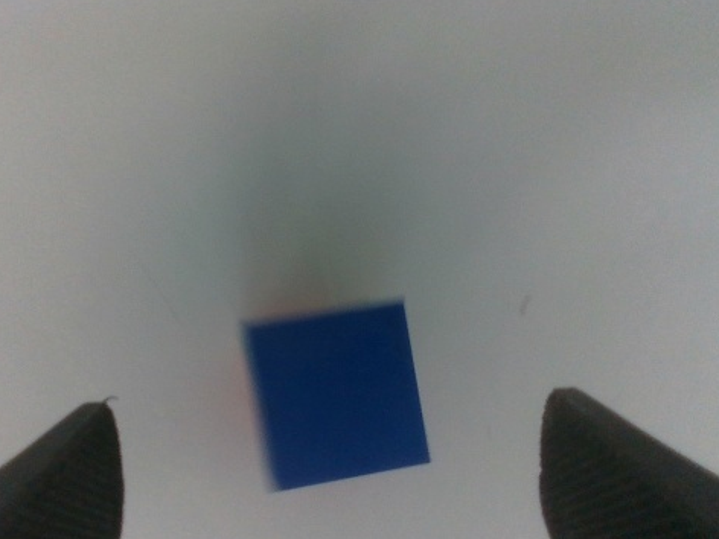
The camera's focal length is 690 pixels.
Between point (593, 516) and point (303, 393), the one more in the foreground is point (593, 516).
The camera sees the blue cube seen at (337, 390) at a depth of 8.6 in.
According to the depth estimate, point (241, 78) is 12.8 in from the camera.
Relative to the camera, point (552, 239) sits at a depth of 13.8 in.
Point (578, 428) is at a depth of 4.2 in.
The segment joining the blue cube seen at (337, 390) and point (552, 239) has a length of 6.9 in.
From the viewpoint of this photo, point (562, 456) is 4.4 in away.
